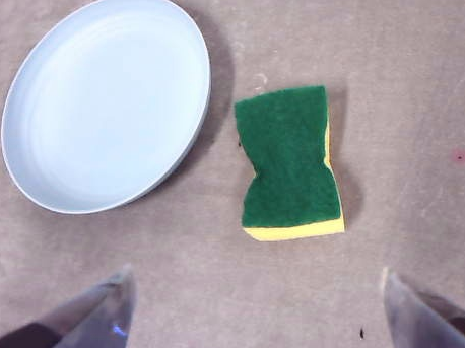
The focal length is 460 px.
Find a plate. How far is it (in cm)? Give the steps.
Position in the image: (107, 102)
Endpoints: (22, 190), (192, 19)
Size in the image = sqrt((192 - 22)^2 + (190 - 19)^2) = 241 px
Real size: about 19.8 cm
Depth = focal length * real size / size in the image = 460 * 19.8 / 241 = 37.8 cm
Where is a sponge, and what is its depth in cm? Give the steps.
Position in the image: (291, 201)
Endpoints: (274, 93), (295, 237)
Size in the image = sqrt((295 - 274)^2 + (237 - 93)^2) = 146 px
Real size: about 10.2 cm
Depth = focal length * real size / size in the image = 460 * 10.2 / 146 = 32.1 cm
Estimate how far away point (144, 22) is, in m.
0.411
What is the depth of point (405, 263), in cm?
29.9
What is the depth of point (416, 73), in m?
0.332
